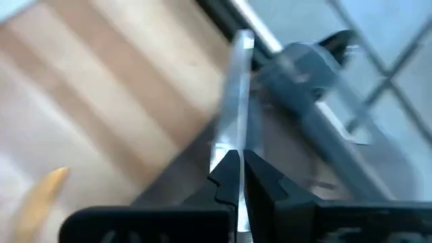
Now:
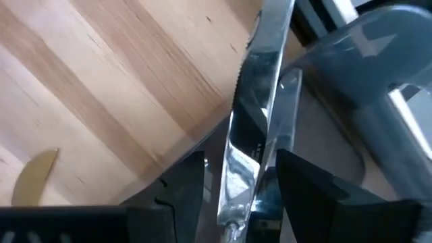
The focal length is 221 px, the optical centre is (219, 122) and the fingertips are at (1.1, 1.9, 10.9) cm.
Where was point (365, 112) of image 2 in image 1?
[306, 120]
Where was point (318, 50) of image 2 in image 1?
[266, 76]
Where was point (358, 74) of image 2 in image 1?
[296, 92]
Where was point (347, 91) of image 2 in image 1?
[292, 105]
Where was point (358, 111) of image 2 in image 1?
[301, 120]
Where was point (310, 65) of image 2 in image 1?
[263, 87]
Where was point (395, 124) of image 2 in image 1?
[328, 126]
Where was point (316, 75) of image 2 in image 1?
[268, 96]
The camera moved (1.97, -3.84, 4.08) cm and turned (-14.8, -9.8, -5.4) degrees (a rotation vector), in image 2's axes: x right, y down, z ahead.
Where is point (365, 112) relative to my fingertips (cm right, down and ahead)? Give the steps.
Same point in image 1: (306, 120)
Lens distortion: small
Corrected for the turn = (306, 120) rotated by (14.8, 9.8, 5.4) degrees = (360, 70)
Parallax in y = 70 - 112 = -42 px
Pixels from centre = 70 - 122 = -52 px
Depth = (focal length * move down - pixels from centre * move ahead) / parallax = (221 * (-3.84) - (-52) * 4.08) / (-42) = (-848.64 - (-212.16)) / (-42) = -636.48 / (-42) = 15.2 cm
Right of the camera = (x - centre x) * depth / focal length = (365 - 219) * 15.2 / 221 = 10.0 cm
Down from the camera = (y - centre y) * depth / focal length = (112 - 122) * 15.2 / 221 = -0.7 cm
From the fingertips = (right, down, depth) - fingertips = (10.0, -0.7, 15.2) - (1.1, 1.9, 10.9) = (8.9, -2.6, 4.3) cm
Is that point where the fingertips would close? no
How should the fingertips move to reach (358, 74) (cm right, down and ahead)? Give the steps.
Same point in image 1: (296, 92)
Lens distortion: small
Corrected for the turn = (296, 92) rotated by (14.8, 9.8, 5.4) degrees = (355, 36)
Parallax in y = 36 - 74 = -38 px
Pixels from centre = 36 - 122 = -86 px
Depth = (focal length * move down - pixels from centre * move ahead) / parallax = (221 * (-3.84) - (-86) * 4.08) / (-38) = (-848.64 - (-350.88)) / (-38) = -497.76 / (-38) = 13.1 cm
Right of the camera = (x - centre x) * depth / focal length = (358 - 219) * 13.1 / 221 = 8.2 cm
Down from the camera = (y - centre y) * depth / focal length = (74 - 122) * 13.1 / 221 = -2.8 cm
From the fingertips = (right, down, depth) - fingertips = (8.2, -2.8, 13.1) - (1.1, 1.9, 10.9) = (7.1, -4.7, 2.2) cm
Is that point where the fingertips would close? no
